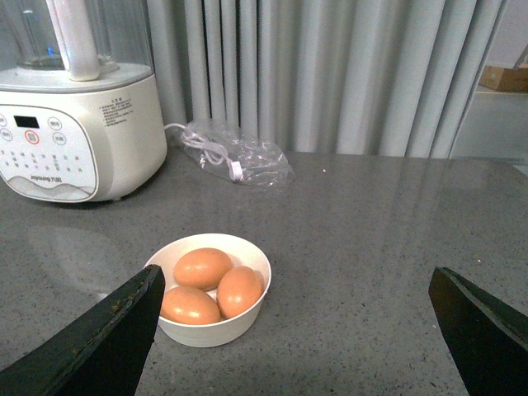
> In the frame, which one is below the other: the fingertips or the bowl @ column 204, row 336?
The bowl @ column 204, row 336.
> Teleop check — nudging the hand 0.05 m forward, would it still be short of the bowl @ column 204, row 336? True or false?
True.
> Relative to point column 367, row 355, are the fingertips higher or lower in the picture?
Higher.
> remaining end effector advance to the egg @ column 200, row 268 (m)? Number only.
0.166
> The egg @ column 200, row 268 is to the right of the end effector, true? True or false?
False.
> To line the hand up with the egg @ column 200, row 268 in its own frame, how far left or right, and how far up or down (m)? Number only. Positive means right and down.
-0.070, 0.144
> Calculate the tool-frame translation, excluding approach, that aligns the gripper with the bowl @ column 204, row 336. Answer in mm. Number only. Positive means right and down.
-57, 155
